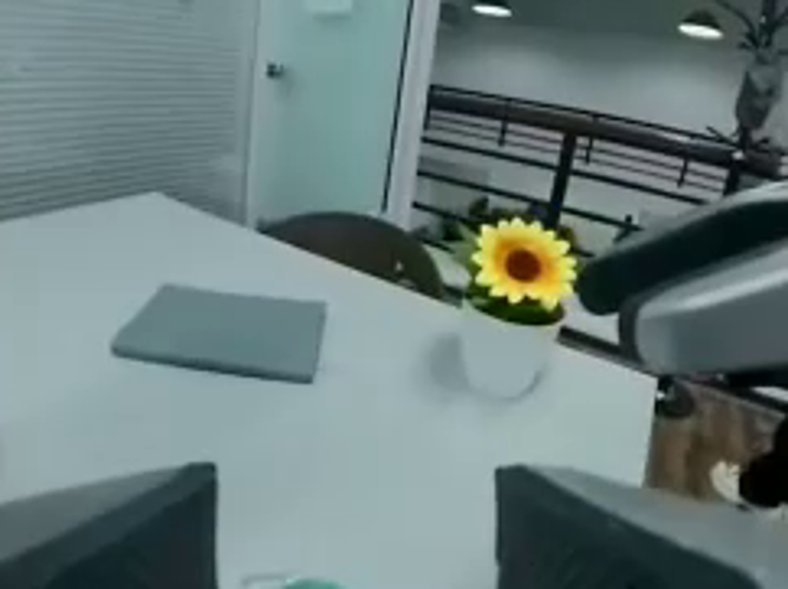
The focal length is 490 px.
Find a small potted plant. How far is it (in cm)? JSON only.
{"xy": [519, 294], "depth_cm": 43.0}
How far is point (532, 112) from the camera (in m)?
2.239
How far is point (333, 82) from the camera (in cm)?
247.8
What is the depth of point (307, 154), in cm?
262.8
